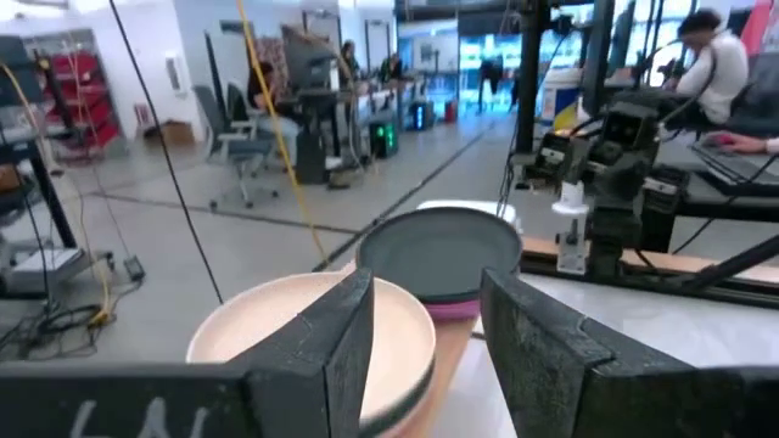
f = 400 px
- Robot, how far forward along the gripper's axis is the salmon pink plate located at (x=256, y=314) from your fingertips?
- 227 mm
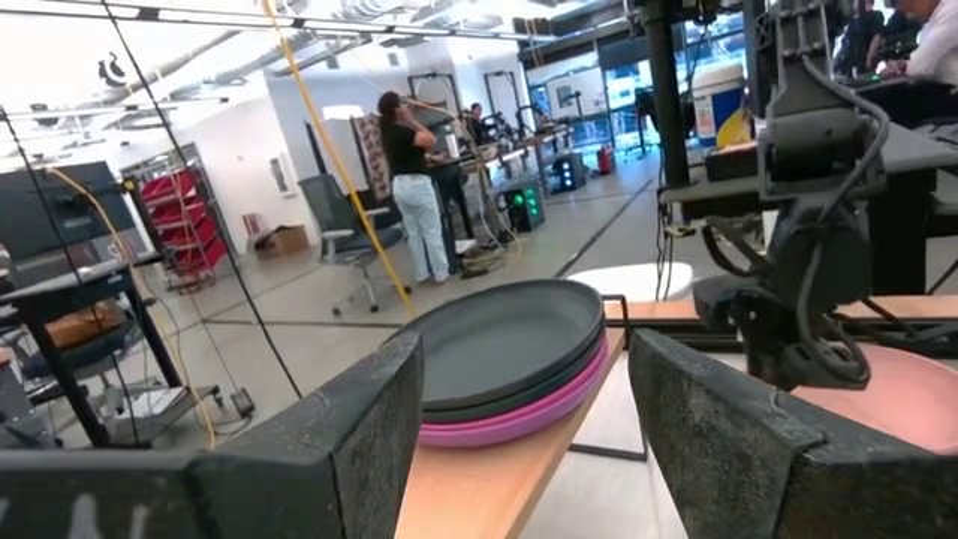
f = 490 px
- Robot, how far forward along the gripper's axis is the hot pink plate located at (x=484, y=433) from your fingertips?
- 164 mm
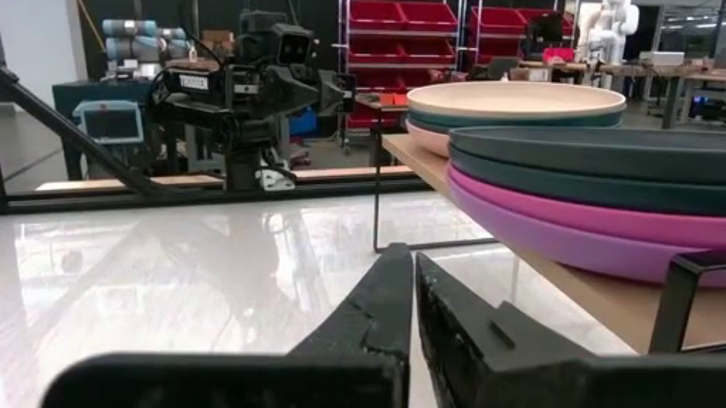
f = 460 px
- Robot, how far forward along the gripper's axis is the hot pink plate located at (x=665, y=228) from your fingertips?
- 67 mm
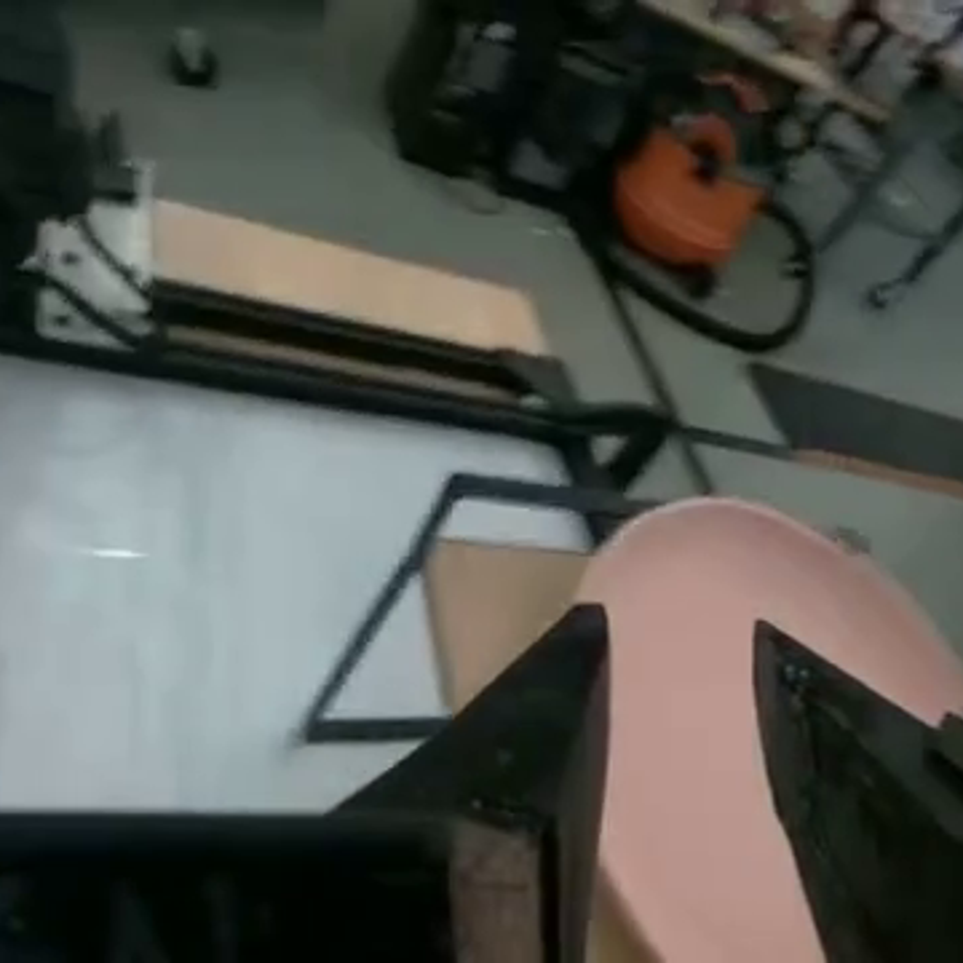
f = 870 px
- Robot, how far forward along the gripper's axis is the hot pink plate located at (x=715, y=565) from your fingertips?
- 220 mm
